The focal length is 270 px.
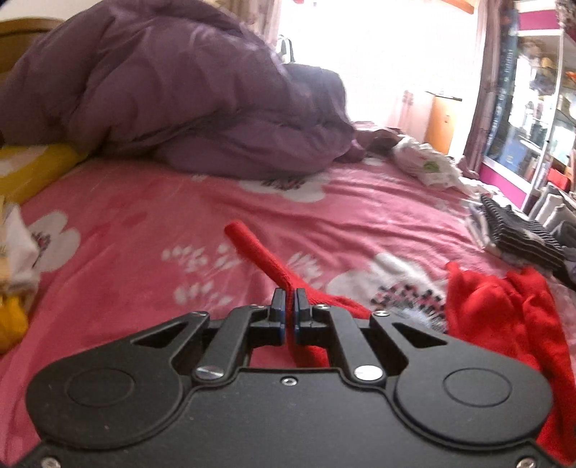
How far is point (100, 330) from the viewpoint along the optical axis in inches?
7.89

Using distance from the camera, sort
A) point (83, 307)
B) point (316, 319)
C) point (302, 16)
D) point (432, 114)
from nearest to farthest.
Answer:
point (316, 319) < point (83, 307) < point (302, 16) < point (432, 114)

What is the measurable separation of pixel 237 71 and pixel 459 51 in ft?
11.278

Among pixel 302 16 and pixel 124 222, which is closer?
pixel 124 222

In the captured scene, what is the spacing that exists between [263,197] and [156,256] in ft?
0.741

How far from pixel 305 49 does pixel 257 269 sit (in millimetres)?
3205

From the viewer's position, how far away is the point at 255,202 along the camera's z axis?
0.450 metres

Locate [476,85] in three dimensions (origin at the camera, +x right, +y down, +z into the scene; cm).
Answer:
(154.4, -121.1, 157.1)

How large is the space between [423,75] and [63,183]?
3673 mm

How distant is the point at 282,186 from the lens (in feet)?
1.824

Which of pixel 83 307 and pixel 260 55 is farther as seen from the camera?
pixel 260 55

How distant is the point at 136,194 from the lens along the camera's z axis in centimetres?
43.4

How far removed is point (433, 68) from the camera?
258.6 centimetres

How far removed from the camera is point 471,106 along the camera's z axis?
1679 mm

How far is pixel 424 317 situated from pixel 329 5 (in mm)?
3485

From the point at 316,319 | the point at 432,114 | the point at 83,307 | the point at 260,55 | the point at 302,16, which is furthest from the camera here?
the point at 432,114

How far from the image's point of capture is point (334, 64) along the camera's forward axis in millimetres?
2763

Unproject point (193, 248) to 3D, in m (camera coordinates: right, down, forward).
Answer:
(-0.127, 0.022, 0.339)

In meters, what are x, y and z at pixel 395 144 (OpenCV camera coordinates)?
(0.353, -0.290, 0.815)

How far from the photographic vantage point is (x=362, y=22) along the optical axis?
2.431 m

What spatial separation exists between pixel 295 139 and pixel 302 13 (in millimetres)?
2962

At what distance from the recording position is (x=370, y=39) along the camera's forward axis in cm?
254.8

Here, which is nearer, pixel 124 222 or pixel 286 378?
pixel 286 378
